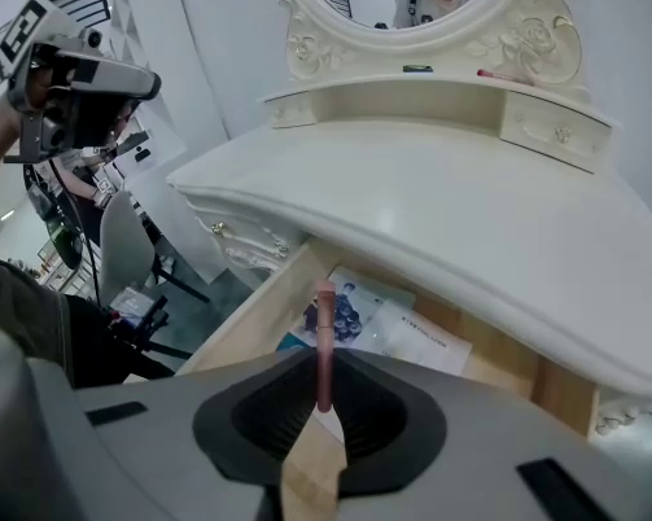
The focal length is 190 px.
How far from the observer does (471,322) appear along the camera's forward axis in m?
0.189

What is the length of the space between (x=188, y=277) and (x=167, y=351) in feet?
2.090

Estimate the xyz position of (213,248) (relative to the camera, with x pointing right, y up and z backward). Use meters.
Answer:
(-0.702, 0.073, -1.120)

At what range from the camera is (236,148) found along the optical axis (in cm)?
41.5

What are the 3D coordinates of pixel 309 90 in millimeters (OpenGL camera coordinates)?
(-37, 364, -335)

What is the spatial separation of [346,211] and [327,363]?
4.04 inches

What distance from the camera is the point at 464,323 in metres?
0.190

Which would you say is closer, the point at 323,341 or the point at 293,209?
the point at 323,341

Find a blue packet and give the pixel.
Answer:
(337,315)

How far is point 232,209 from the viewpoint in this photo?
283mm

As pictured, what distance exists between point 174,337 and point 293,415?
130.5 centimetres

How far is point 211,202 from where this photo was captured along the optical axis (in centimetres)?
29.8

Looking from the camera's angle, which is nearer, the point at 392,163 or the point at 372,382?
the point at 372,382

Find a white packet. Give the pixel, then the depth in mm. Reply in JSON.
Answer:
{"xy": [415, 332], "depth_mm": 197}

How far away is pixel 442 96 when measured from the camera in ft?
0.875

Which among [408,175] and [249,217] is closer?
[408,175]

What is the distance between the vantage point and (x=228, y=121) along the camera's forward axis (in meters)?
0.842

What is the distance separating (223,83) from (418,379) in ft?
3.862

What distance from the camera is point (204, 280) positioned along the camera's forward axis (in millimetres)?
1194
